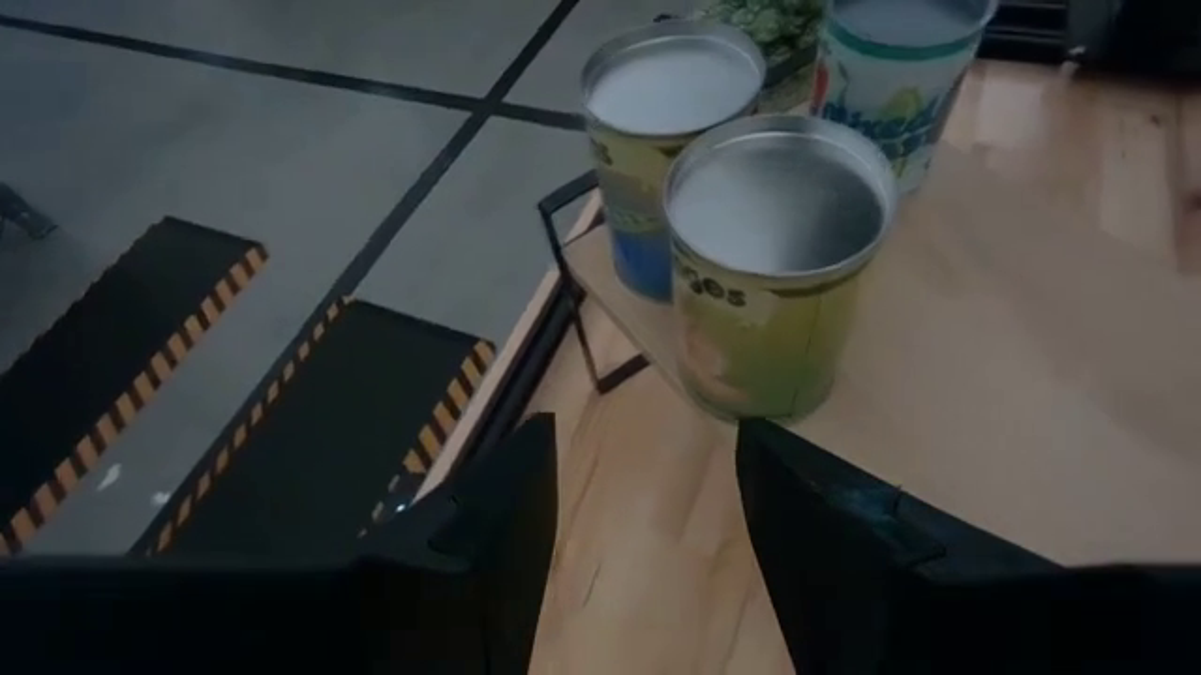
**Question:** Length of the straight line joining the yellowish can at (777, 263) and the white-topped can at (665, 139) in cm? Round it. Tell me briefly.
**Answer:** My estimate is 6 centimeters.

**Question:** What would a ruler say the yellowish can at (777, 263) is, lengthwise in cm? Round it. Tell me briefly.
**Answer:** Estimated 11 centimeters.

**Question:** Can you estimate how wide the yellowish can at (777, 263) actually is in cm? Round it. Tell me briefly.
**Answer:** roughly 6 centimeters

**Question:** Tell me which of the white-topped can at (665, 139) and the yellowish can at (777, 263) sits nearer to the lens. Tell me briefly.
**Answer:** The yellowish can is the nearer one.

